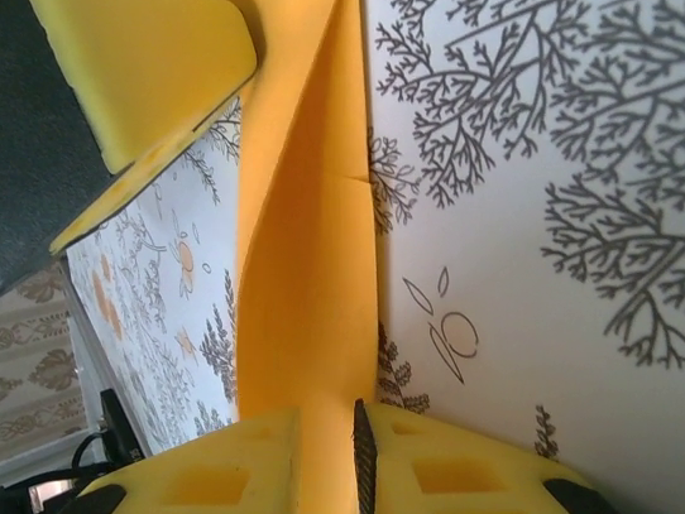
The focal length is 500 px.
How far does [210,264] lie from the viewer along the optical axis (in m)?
0.16

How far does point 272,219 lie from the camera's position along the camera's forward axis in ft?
0.32

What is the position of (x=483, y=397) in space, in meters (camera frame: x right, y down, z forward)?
(0.022, 0.022, 0.078)

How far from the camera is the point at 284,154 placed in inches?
3.69

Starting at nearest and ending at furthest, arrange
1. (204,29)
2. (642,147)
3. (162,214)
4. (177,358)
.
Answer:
1. (642,147)
2. (204,29)
3. (162,214)
4. (177,358)

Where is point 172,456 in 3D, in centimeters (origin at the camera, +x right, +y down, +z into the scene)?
(-2.4, 2.8, 7.0)

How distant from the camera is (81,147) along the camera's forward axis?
84 millimetres

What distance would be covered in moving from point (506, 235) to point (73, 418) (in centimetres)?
77.0

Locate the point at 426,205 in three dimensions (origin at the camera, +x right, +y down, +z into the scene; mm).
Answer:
(13, -8, 78)

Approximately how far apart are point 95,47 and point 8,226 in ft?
0.12

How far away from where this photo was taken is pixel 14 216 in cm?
8.7

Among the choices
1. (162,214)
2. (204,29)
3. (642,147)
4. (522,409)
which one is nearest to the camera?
(642,147)

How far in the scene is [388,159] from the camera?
0.08 metres

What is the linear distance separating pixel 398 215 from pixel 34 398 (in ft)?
2.33

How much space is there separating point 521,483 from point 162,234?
6.61 inches

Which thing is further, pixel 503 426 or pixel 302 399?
pixel 302 399

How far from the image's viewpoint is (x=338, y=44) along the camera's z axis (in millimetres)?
82

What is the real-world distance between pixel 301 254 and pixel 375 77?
37 millimetres

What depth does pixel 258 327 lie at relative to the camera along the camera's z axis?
0.339ft

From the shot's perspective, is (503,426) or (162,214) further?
(162,214)

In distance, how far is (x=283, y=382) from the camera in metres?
0.11

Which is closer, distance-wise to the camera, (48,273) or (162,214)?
(162,214)
